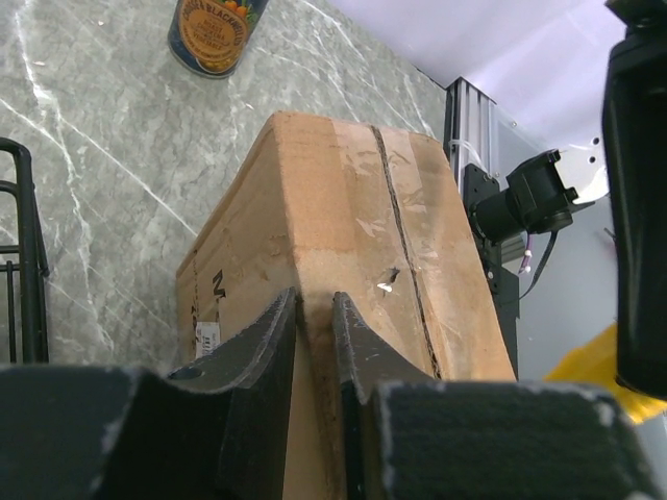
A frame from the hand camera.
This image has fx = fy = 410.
The axial distance from the jaws to the box near [335, 205] is four centimetres.
The forward offset of the tin can near [212, 30] from the gripper's fingertips along the gripper's axis is thirty-one centimetres.
With respect to the gripper tips, the lateral displacement of the tin can near [212, 30] is eleven centimetres to the left.
